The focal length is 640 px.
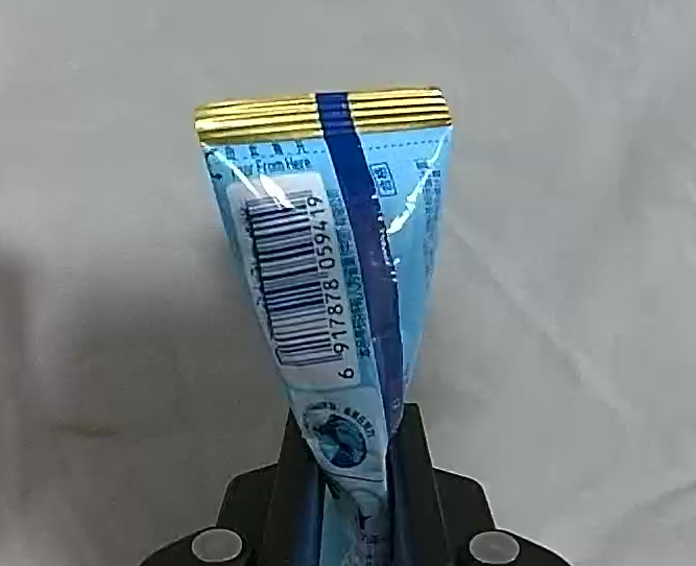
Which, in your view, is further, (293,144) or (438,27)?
(438,27)

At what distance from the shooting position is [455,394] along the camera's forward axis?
13.6 cm

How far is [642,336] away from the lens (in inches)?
5.15

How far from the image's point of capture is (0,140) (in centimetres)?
14.3

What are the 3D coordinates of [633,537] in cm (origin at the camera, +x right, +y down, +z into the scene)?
(6.8, 6.1, 13.4)

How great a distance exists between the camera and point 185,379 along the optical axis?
143 millimetres

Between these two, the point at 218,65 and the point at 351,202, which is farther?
the point at 218,65

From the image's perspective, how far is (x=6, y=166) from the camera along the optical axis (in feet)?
0.471

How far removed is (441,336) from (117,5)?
0.356 ft

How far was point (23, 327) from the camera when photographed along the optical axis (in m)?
0.147

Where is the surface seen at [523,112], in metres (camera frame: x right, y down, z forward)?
(0.037, -0.036, 0.130)

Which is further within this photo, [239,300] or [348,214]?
[239,300]

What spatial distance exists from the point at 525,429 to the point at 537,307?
2.7 centimetres

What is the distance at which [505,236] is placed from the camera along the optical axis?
0.132 metres

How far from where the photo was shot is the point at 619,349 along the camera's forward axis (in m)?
0.132

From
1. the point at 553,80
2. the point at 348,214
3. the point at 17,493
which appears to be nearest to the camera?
the point at 348,214

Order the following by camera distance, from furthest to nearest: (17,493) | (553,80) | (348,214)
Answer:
(17,493) > (553,80) > (348,214)

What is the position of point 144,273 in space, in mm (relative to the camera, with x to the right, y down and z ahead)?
(-46, -2, 141)

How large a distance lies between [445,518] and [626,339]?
7.0cm

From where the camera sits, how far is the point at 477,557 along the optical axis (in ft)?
0.246

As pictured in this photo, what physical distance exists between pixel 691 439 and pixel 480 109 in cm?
9.0
